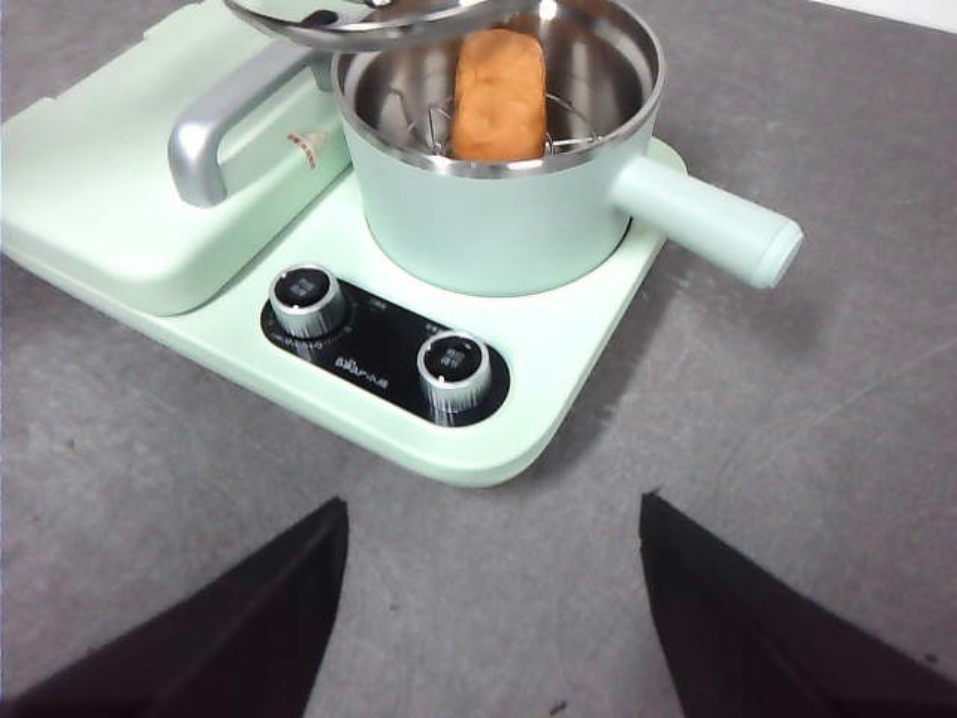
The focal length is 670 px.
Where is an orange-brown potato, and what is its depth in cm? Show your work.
Pixel: (500, 74)
Edge pixels: (455, 95), (545, 95)
Apparent span = 545 - 455 = 90 px
Actual span: about 4.3 cm
Depth = focal length * actual span / apparent span = 670 * 4.3 / 90 = 32.0 cm
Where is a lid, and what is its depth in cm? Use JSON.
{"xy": [416, 29], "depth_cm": 28.9}
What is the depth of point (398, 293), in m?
0.354
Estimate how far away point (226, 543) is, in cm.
33.5
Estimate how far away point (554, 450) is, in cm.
36.2
